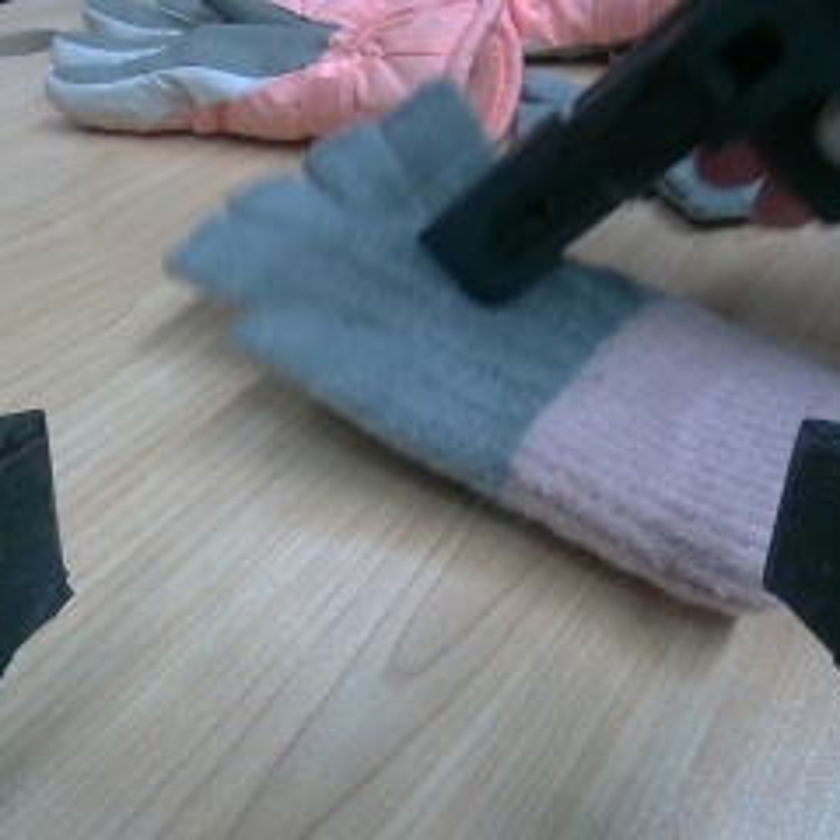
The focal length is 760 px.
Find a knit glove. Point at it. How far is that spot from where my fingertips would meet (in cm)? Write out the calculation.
Where the fingertips would meet: pixel (407, 471), depth ≈ 11.4 cm
Knit glove: pixel (288, 68), depth ≈ 28.2 cm
Forward = object depth - fingertip depth = 28.2 - 11.4 = 16.8 cm
Right of the fingertips ≈ -3.0 cm
Down from the fingertips ≈ -13.9 cm
Straight-line distance = √(forward² + right² + down²) = √(16.8² + (-3.0)² + (-13.9)²) = 22.0 cm
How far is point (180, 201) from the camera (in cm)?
27.2
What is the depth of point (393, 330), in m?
0.17
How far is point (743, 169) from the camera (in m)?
0.17
